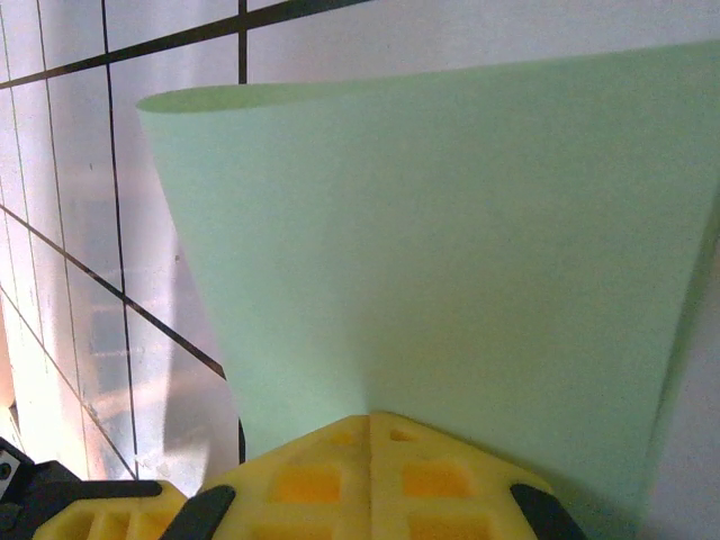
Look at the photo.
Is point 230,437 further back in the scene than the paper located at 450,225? yes
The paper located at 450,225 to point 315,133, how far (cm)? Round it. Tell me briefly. Straight line: 3 centimeters.
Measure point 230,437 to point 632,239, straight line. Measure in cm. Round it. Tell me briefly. Just about 13 centimeters.
